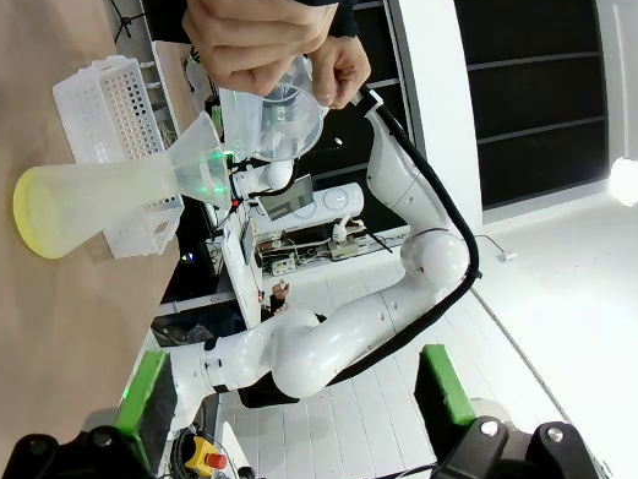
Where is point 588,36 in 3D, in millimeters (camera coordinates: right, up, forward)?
(3245, 2393, 4201)

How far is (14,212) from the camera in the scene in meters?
0.375

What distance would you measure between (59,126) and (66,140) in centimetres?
2.3

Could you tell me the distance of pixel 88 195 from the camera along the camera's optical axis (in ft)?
1.319

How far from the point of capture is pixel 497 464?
0.296 feet

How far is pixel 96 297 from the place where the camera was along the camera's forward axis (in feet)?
1.716

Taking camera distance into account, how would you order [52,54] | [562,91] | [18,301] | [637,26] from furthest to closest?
[562,91]
[637,26]
[52,54]
[18,301]

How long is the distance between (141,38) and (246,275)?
3047 millimetres

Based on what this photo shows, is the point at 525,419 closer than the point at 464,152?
Yes

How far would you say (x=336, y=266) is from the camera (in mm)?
5072

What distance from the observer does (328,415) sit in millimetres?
3201

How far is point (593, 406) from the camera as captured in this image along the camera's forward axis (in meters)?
2.491

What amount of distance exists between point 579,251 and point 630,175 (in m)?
1.409

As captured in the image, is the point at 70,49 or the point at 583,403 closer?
the point at 70,49

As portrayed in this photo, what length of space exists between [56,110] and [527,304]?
3.879 meters

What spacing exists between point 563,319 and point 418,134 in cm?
245.4

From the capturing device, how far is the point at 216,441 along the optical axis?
3.526 feet

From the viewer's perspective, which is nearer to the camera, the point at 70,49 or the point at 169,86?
the point at 70,49

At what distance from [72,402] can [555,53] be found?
17.791 feet

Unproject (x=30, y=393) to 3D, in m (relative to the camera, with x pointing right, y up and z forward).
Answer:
(-0.267, -0.145, 0.333)

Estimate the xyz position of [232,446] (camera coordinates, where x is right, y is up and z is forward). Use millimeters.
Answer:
(-251, -614, 1197)

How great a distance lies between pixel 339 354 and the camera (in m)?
0.787

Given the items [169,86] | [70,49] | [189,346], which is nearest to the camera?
[70,49]
